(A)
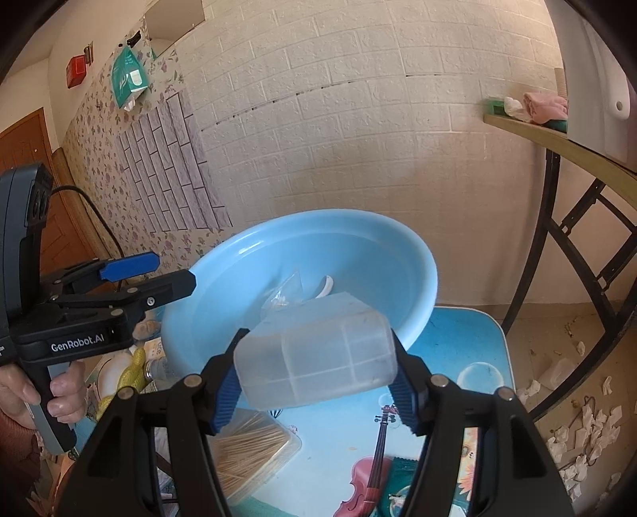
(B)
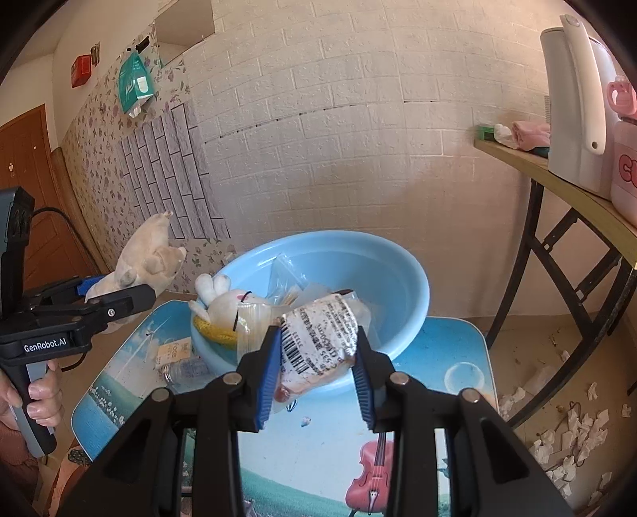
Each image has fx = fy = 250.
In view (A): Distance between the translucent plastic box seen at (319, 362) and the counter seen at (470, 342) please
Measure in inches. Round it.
Approximately 8 inches

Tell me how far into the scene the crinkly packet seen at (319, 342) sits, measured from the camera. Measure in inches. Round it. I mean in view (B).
Approximately 4 inches

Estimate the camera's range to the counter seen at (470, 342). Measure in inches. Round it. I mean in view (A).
Approximately 8 inches

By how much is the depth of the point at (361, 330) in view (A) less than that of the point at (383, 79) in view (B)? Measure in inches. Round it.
15 inches

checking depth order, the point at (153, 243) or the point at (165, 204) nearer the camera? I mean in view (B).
The point at (153, 243)

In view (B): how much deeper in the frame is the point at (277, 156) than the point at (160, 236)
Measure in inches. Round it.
Approximately 22 inches

